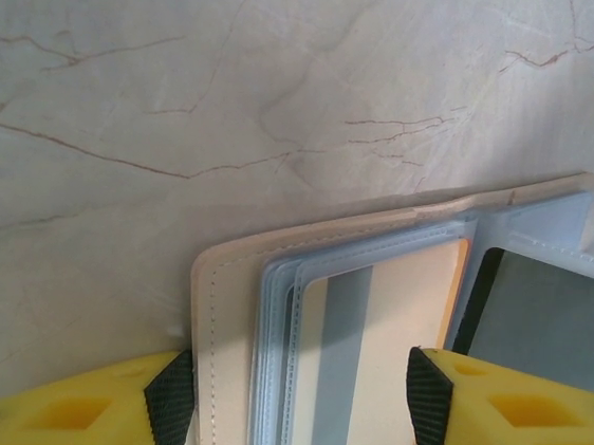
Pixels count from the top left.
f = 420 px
Prompt: Depth comparison between pixel (481, 253) and pixel (303, 224): which is farther?
Response: pixel (481, 253)

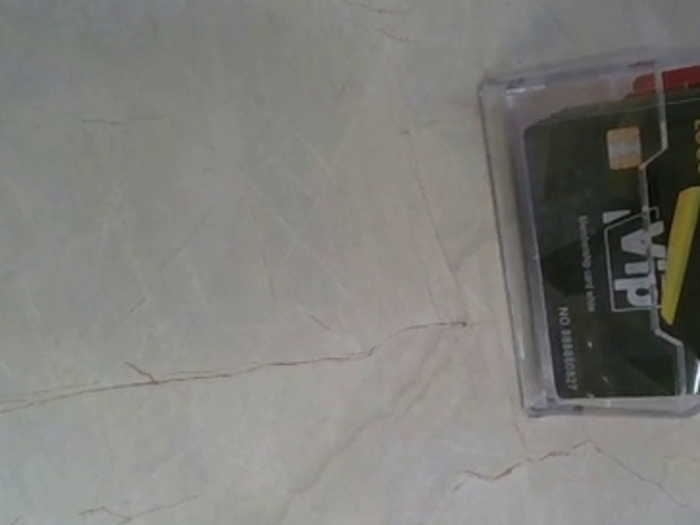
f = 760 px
Prompt: Depth comparison between pixel (449, 102) and pixel (75, 249): which is farther?
Response: pixel (449, 102)

